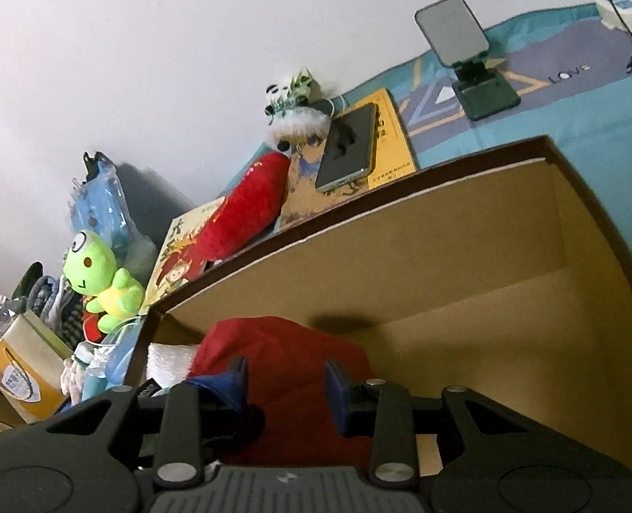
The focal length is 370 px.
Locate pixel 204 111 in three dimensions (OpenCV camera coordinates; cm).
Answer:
(-18.5, -24.7, 57.4)

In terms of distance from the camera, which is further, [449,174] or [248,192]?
[248,192]

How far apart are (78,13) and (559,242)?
2.290 feet

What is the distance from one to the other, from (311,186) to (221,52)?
0.265 m

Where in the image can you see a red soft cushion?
(289, 343)

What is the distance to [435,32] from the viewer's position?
355mm

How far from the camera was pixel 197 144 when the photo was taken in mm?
623

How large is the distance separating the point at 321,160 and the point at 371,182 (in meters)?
0.101

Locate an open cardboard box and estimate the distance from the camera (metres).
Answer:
[438,259], 0.228 metres

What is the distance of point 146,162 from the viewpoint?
657mm

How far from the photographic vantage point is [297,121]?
1.631ft

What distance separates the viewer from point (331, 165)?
0.443 metres

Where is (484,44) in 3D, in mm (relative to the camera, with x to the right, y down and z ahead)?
(195, -242, 339)

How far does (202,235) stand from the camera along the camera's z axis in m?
0.489

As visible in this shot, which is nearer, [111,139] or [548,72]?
[548,72]

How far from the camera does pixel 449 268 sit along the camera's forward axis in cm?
23.2

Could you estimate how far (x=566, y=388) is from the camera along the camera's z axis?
0.550 feet

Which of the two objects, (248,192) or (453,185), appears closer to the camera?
(453,185)

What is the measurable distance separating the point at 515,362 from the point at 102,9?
2.238 feet
